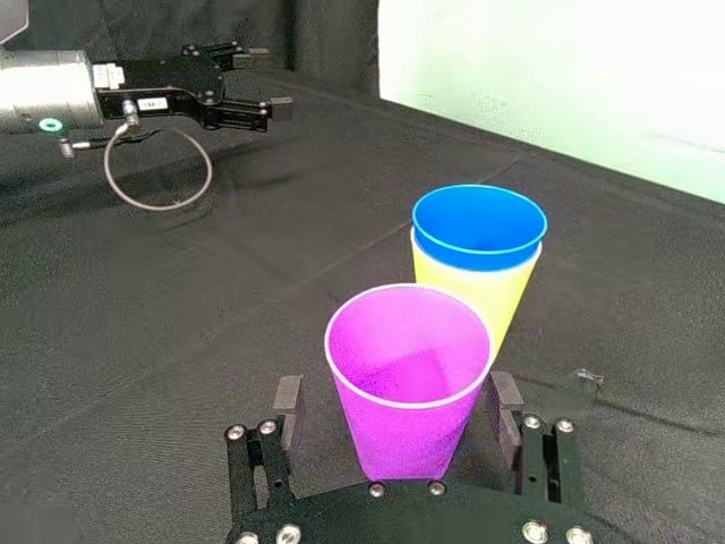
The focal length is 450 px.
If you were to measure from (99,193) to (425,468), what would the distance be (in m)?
0.43

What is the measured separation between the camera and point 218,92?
0.36m

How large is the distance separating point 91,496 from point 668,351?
32.4 cm

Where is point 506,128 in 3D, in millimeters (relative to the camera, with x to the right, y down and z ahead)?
(263, -283, 837)

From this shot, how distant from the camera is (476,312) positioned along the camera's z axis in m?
0.18

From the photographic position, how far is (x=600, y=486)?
0.21 metres

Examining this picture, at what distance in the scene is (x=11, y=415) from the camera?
0.798 feet

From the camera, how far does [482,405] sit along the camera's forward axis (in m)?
0.24

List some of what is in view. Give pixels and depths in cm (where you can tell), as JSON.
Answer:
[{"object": "yellow-green cup", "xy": [470, 291]}, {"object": "blue cup", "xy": [477, 226], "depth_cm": 24.9}, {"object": "purple cup", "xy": [409, 381], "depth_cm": 22.3}]

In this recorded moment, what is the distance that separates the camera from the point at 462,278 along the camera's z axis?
0.20 metres

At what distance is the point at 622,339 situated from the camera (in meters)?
0.28

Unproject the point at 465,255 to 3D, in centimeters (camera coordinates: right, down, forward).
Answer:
(4.3, -1.0, 19.5)

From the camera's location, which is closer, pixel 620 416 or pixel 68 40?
pixel 620 416

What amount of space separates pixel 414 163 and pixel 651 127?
41.4cm

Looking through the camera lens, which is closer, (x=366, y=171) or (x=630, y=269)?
(x=630, y=269)

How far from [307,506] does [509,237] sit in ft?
0.57

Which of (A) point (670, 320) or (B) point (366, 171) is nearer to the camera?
(A) point (670, 320)

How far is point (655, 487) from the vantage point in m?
0.20
